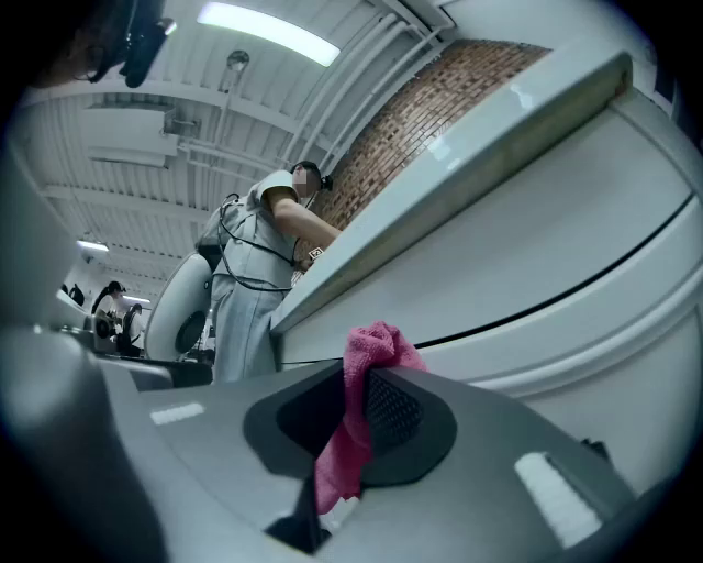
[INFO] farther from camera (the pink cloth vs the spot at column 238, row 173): spot at column 238, row 173
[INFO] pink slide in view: no
